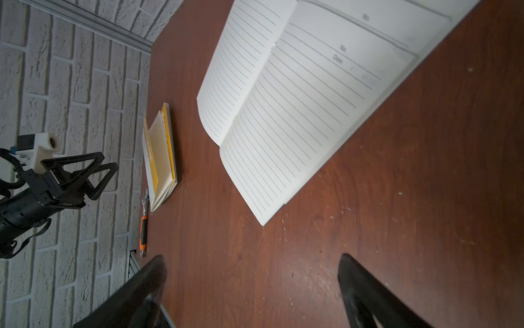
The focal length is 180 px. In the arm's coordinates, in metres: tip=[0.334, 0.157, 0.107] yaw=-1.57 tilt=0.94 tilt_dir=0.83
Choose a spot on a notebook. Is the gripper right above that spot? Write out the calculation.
Notebook: at (298, 114)
Spot straight below the gripper: (333, 232)
Gap right in the picture ≈ -0.029 m
Gap up in the picture ≈ 0.107 m
Picture right, in the arm's axes = (cos(yaw), sin(yaw)) = (cos(-1.57), sin(-1.57)) = (0.001, -1.000)
Picture up, in the arm's axes = (-sin(yaw), cos(yaw)) = (1.000, 0.001)
Move = gap right × picture right + gap up × picture up = -0.029 × (0.001, -1.000) + 0.107 × (1.000, 0.001) = (0.107, 0.029) m
New position = tip + move = (0.334, 0.157) + (0.107, 0.029) = (0.441, 0.186) m
Distance to move = √(0.107² + 0.029²) = 0.111 m
Lined up (within 0.02 m)? 0.111 ≥ 0.02, so no
